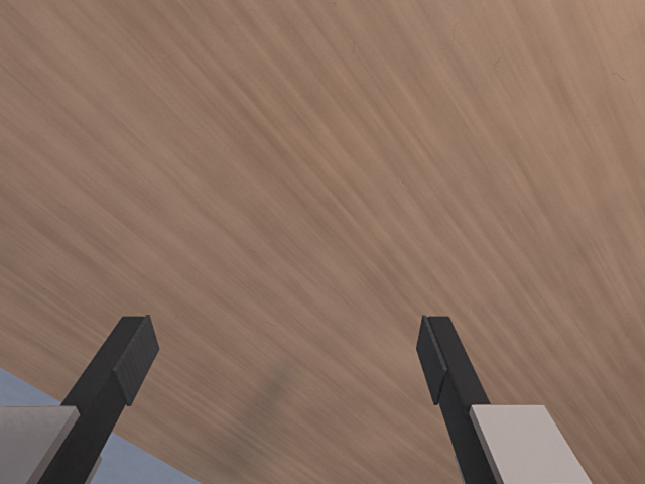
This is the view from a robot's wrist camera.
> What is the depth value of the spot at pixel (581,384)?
260 millimetres
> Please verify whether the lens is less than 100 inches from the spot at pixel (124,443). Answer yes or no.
Yes
